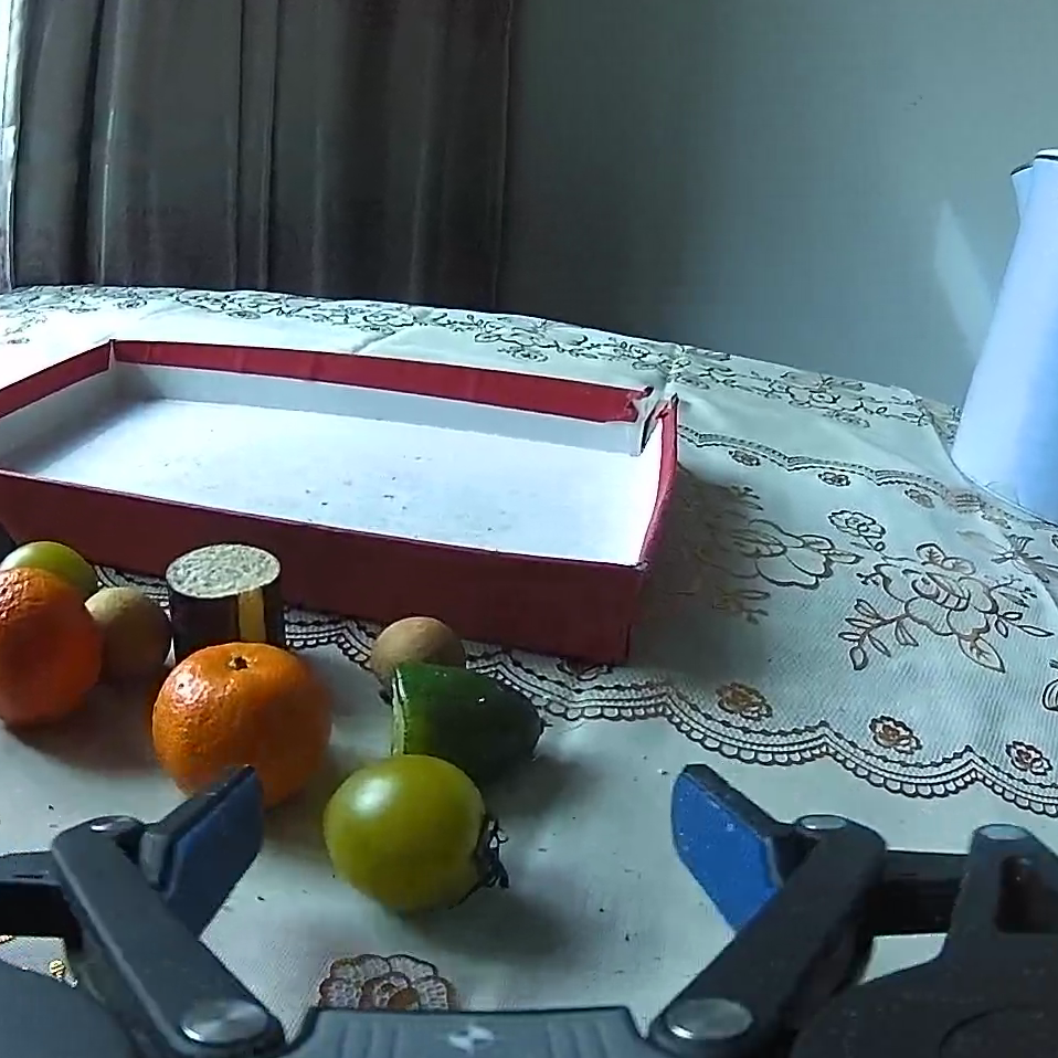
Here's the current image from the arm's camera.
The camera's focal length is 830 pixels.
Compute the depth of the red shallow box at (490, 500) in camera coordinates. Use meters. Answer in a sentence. Relative to the camera, the red shallow box at (490, 500) sits at a depth of 0.358 meters.
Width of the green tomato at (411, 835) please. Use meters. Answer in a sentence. The estimated width of the green tomato at (411, 835) is 0.034 meters.
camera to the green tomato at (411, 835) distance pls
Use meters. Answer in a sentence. Measured from the camera, the green tomato at (411, 835) is 0.157 meters away.
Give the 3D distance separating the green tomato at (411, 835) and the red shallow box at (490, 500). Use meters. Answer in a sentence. The green tomato at (411, 835) and the red shallow box at (490, 500) sit about 0.219 meters from each other.
